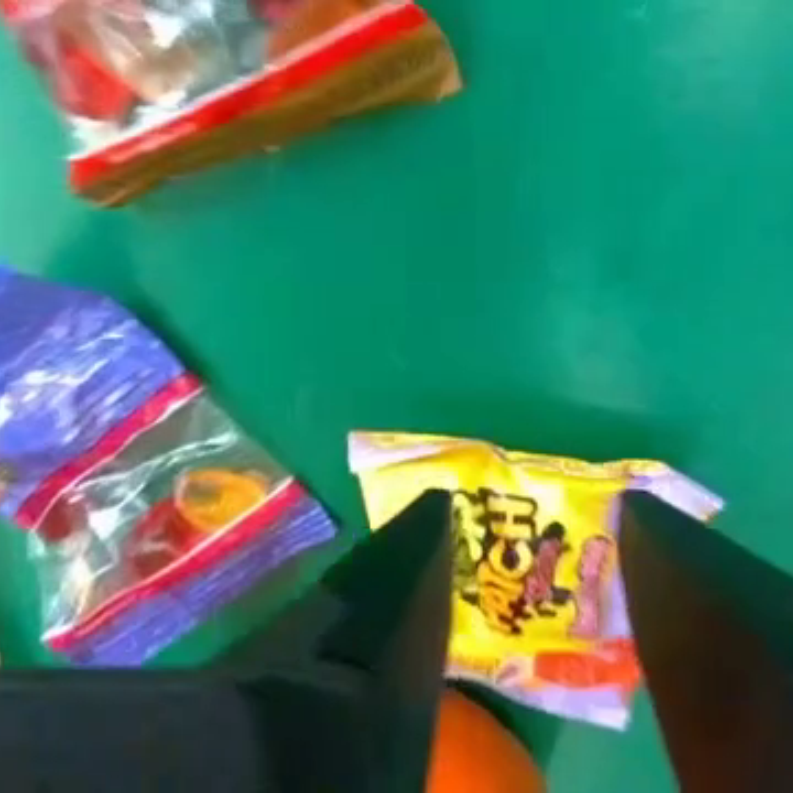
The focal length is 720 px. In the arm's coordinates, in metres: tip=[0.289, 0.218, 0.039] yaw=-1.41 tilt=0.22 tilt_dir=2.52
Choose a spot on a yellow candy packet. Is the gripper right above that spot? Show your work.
Yellow candy packet: pixel (531, 560)
Going straight down, the gripper lands at: (556, 445)
Offset right in the picture ≈ -0.003 m
Offset up in the picture ≈ -0.020 m
Picture right, in the arm's axes = (cos(yaw), sin(yaw)) = (cos(-1.41), sin(-1.41)) = (0.160, -0.987)
Picture up, in the arm's axes = (-sin(yaw), cos(yaw)) = (0.987, 0.160)
Move = offset right × picture right + offset up × picture up = -0.003 × (0.160, -0.987) + (-0.020) × (0.987, 0.160) = (-0.020, 0.000) m
Goal = tip + move = (0.289, 0.218) + (-0.020, 0.000) = (0.269, 0.218) m
Length of the move = √((-0.020)² + 0.000²) = 0.02000 m
Lined up (within 0.02 m)? 0.02000 ≥ 0.02, so no
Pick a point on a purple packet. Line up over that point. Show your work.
Purple packet: pixel (104, 485)
Going straight down, the gripper lands at: (556, 445)
Offset right in the picture ≈ -0.102 m
Offset up in the picture ≈ -0.024 m
Picture right, in the arm's axes = (cos(yaw), sin(yaw)) = (cos(-1.41), sin(-1.41)) = (0.160, -0.987)
Picture up, in the arm's axes = (-sin(yaw), cos(yaw)) = (0.987, 0.160)
Move = offset right × picture right + offset up × picture up = -0.102 × (0.160, -0.987) + (-0.024) × (0.987, 0.160) = (-0.040, 0.097) m
Goal = tip + move = (0.289, 0.218) + (-0.040, 0.097) = (0.249, 0.315) m
Length of the move = √((-0.040)² + 0.097²) = 0.105 m
Lined up already (within 0.02 m)? 0.105 ≥ 0.02, so no
